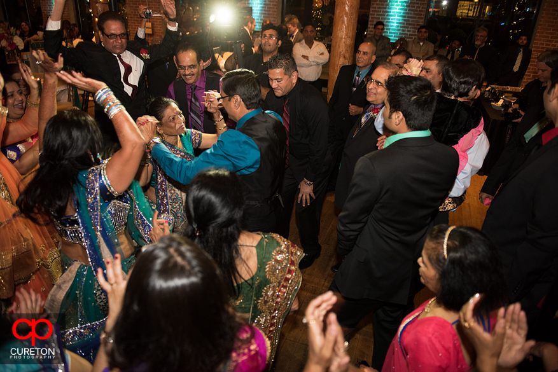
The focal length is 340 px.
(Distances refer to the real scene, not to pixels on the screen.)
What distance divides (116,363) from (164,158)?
124cm

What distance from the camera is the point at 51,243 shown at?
208 cm

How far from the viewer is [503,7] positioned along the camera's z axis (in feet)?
27.7

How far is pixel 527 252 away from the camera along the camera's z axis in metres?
1.48

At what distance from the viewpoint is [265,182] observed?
2057 millimetres

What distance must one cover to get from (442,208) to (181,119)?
1.71m

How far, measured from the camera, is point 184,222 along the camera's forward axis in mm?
2170

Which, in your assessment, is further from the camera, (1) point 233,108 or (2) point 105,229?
(1) point 233,108

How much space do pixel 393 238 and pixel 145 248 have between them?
3.96 ft

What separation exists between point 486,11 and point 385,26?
2801 mm

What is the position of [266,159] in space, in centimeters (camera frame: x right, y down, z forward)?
(-7, -15, 197)

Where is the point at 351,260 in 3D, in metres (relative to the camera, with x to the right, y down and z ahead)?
(0.36, 0.37, 1.70)

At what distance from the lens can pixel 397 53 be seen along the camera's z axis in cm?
380

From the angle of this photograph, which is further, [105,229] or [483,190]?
[483,190]

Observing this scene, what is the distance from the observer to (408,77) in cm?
160

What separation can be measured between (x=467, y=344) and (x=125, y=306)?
107 centimetres

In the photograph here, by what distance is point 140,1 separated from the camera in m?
9.95

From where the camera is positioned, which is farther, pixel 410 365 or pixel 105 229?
pixel 105 229

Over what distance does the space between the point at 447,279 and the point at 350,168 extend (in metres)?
1.50

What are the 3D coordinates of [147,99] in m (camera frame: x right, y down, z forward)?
(-1.20, -0.79, 3.10)

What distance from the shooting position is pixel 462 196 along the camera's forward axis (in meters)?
2.29

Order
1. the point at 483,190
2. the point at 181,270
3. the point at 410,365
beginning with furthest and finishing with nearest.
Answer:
1. the point at 483,190
2. the point at 410,365
3. the point at 181,270

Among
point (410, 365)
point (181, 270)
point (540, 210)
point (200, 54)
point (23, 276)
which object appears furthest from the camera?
point (200, 54)
